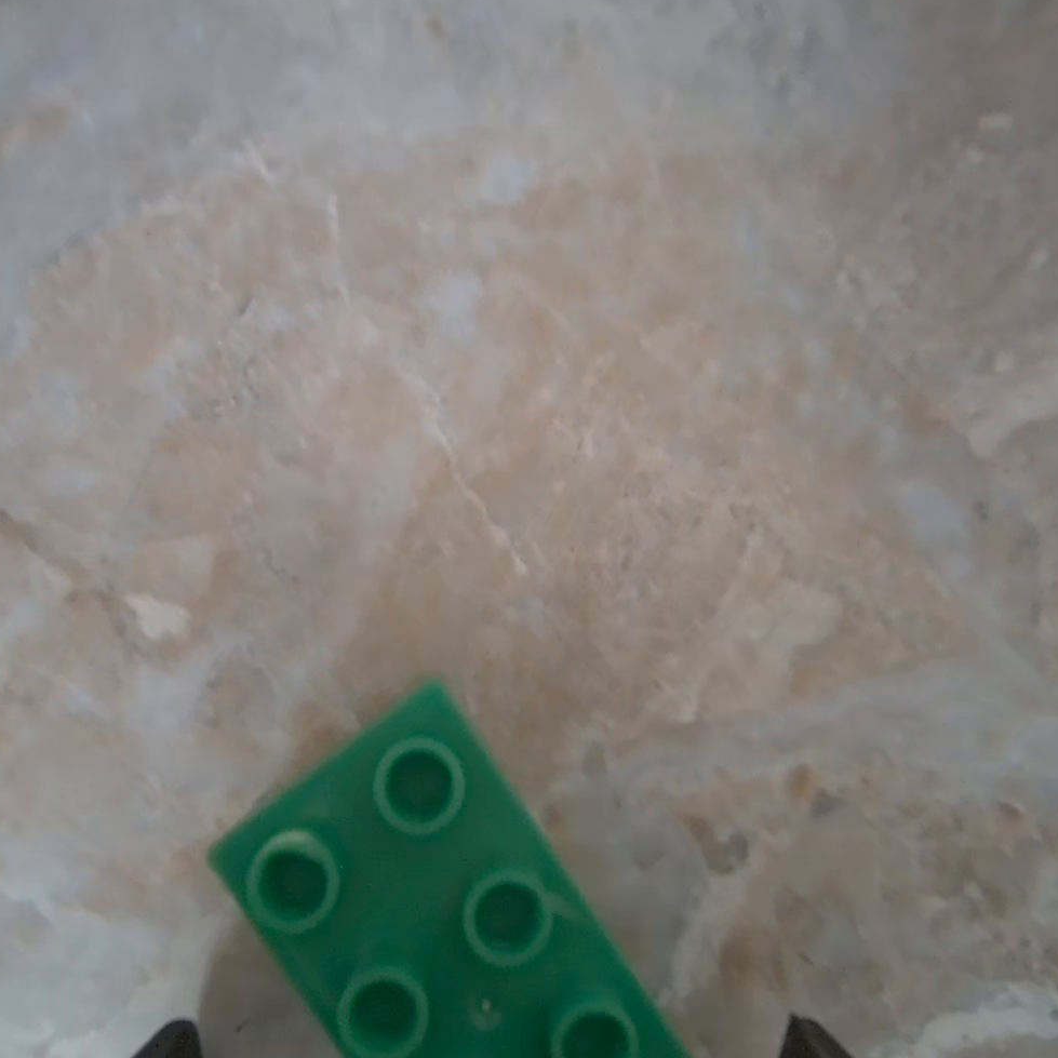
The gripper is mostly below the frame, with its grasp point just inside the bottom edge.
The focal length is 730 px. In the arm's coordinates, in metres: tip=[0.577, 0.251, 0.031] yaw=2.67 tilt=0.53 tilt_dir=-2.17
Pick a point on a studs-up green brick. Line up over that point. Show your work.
Studs-up green brick: pixel (398, 881)
Going straight down, the gripper lands at: (482, 1053)
Offset right in the image: about -0.011 m
Offset up in the image: about 0.024 m
Image right, in the arm's axes = (cos(yaw), sin(yaw)) = (cos(2.67), sin(2.67)) = (-0.891, 0.454)
Image up, in the arm's axes = (-sin(yaw), cos(yaw)) = (-0.454, -0.891)
Move = offset right * image right + offset up * image up = -0.011 * (-0.891, 0.454) + 0.024 * (-0.454, -0.891) = (-0.001, -0.026) m
Goal = tip + move = (0.577, 0.251) + (-0.001, -0.026) = (0.576, 0.225) m
Length of the move = sqrt((-0.001)^2 + (-0.026)^2) = 0.026 m
Lined up before the move (within 0.02 m)? 0.026 >= 0.02, so no
